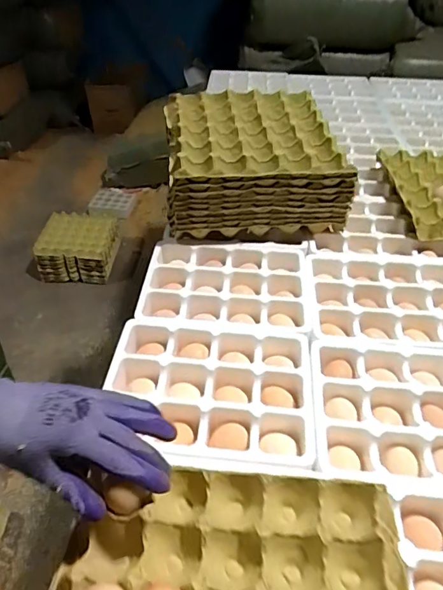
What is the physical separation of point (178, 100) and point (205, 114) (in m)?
0.064

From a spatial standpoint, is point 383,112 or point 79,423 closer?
point 79,423

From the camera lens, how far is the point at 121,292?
1838 millimetres

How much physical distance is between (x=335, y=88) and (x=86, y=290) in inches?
48.17

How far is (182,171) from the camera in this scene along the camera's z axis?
0.651 metres

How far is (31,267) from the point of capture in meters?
2.021

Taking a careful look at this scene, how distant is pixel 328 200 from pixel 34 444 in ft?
1.805

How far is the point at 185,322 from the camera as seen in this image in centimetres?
61.9

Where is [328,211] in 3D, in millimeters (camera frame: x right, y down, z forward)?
(172, -135, 719)

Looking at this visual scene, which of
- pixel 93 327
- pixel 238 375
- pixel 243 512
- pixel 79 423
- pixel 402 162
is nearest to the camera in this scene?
pixel 79 423

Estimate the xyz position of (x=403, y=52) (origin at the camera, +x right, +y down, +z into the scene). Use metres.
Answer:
(0.846, -1.130, 2.074)

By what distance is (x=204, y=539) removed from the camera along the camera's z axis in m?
0.377

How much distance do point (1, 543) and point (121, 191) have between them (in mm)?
1710

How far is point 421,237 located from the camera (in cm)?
75.1

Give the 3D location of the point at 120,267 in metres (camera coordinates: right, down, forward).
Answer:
(-0.490, -0.131, 2.166)

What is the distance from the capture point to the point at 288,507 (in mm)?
428

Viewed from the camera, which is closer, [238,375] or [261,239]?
[238,375]

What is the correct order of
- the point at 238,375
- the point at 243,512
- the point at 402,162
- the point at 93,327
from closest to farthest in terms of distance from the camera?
1. the point at 243,512
2. the point at 238,375
3. the point at 402,162
4. the point at 93,327

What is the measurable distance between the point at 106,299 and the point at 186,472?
4.857 ft

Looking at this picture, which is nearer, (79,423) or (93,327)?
(79,423)

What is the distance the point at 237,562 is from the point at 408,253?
0.567m

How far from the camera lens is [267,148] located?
0.728 m

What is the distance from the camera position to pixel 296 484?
414mm
